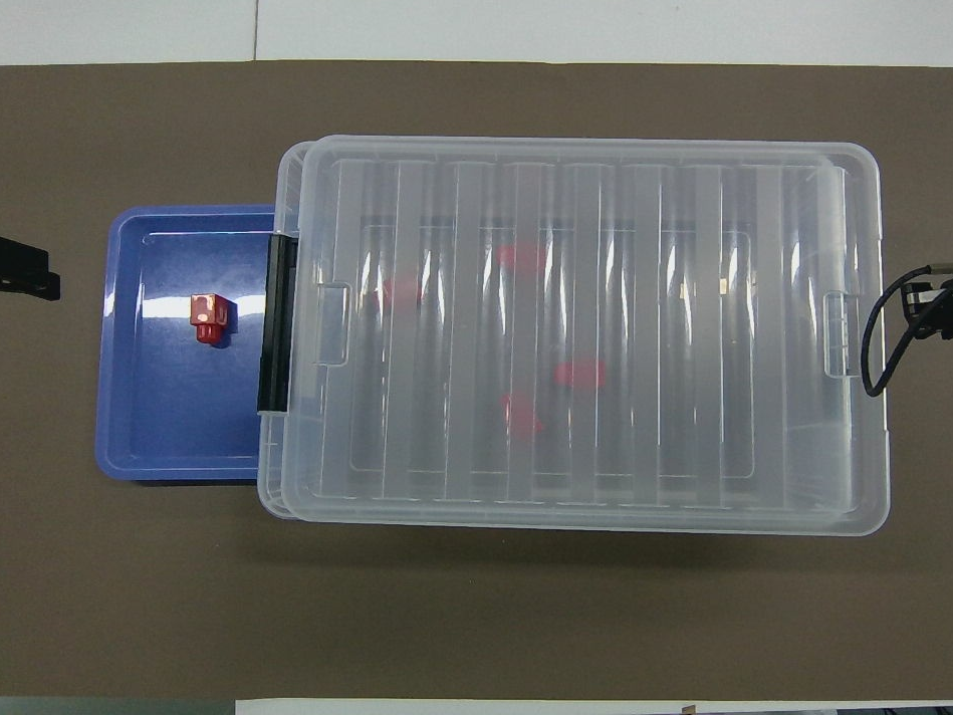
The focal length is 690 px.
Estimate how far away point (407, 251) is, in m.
0.699
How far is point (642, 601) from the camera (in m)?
0.824
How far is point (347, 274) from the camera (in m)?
0.697
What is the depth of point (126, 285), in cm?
84.8
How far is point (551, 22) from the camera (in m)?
0.913
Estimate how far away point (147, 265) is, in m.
0.867
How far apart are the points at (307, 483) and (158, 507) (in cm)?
29.7
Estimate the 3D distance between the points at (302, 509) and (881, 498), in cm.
55.0
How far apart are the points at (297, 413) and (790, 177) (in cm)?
54.7
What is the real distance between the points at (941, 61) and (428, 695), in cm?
102.7
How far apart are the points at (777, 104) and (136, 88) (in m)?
0.836
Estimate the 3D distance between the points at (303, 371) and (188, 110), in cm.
44.3
